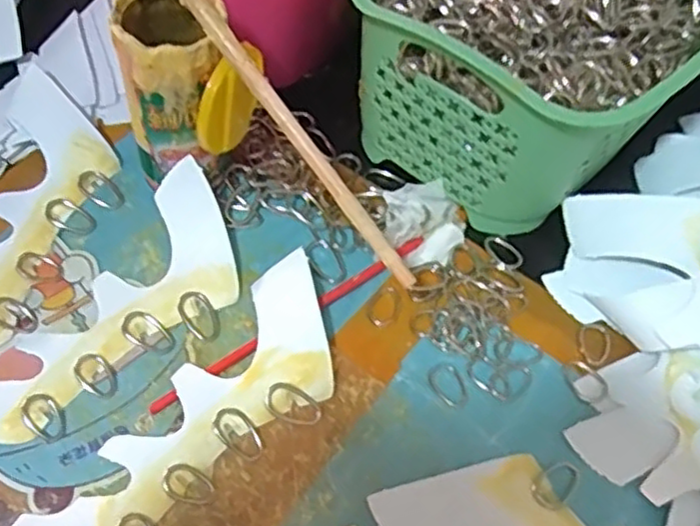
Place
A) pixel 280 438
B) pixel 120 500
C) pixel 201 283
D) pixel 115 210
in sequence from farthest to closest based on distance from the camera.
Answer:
pixel 115 210
pixel 201 283
pixel 280 438
pixel 120 500

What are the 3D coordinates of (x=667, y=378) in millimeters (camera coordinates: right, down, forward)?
(183, 71, 429)

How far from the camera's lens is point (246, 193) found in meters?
0.492

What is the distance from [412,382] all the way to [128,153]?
269 mm

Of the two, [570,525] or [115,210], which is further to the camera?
[115,210]

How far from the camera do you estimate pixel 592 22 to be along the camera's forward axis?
1.502 ft

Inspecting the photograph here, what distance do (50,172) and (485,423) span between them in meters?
0.331

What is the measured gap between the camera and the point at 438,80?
1.389 ft

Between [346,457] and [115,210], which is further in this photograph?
[115,210]

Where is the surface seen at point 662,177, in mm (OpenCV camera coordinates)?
(202, -51, 505)

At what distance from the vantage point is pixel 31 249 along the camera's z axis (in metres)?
0.432

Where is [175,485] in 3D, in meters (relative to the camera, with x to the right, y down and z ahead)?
(-0.097, 0.123, 0.359)

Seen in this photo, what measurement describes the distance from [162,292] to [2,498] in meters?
0.156

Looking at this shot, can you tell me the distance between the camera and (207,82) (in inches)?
16.06

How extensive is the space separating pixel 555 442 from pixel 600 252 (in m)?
0.132

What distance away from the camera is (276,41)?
49.2 centimetres

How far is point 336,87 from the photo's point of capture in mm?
568

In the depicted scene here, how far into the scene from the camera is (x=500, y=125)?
1.375 feet

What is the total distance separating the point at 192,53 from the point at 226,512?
0.253 meters

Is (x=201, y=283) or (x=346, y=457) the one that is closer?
(x=346, y=457)

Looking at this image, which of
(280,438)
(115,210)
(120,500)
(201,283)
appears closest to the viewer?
(120,500)

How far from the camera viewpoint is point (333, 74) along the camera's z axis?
1.845ft

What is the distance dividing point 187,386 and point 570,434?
0.224m
